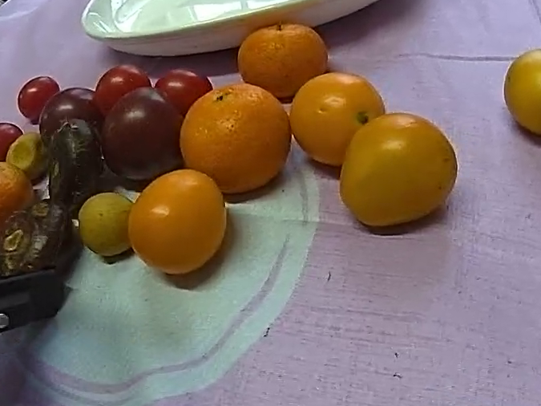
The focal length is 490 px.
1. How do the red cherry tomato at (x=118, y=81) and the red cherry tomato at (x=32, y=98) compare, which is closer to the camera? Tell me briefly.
It looks like the red cherry tomato at (x=118, y=81) is nearer.
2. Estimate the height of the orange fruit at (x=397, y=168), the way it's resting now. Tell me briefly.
I'd say 1.3 inches.
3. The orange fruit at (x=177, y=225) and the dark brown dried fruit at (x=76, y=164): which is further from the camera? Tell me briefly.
I think the dark brown dried fruit.
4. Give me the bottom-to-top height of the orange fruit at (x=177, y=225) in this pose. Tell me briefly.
It's 1.2 inches tall.
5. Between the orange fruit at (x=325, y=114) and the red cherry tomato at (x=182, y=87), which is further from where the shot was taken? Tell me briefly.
I'd go with the red cherry tomato.
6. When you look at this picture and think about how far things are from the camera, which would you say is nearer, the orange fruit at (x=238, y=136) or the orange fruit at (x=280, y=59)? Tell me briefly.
Pretty sure it's the orange fruit at (x=238, y=136).
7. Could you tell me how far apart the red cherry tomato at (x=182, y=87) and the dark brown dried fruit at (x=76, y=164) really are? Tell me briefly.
The distance is about 2.4 inches.
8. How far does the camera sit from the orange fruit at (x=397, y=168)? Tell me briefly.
I'd say 6.0 inches.
